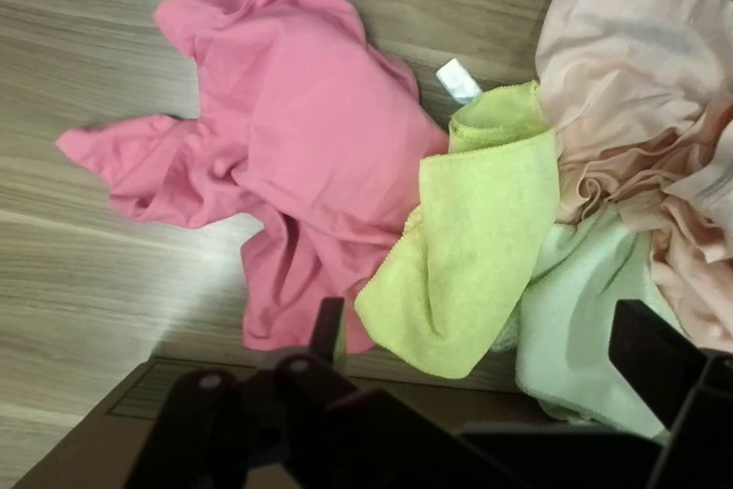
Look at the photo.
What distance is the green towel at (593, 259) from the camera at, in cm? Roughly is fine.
33 centimetres
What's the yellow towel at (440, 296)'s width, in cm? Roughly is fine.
8 centimetres
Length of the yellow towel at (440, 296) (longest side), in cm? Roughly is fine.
21 centimetres
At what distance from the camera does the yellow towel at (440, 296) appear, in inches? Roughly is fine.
13 inches
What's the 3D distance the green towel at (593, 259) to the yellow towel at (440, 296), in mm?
106 millimetres
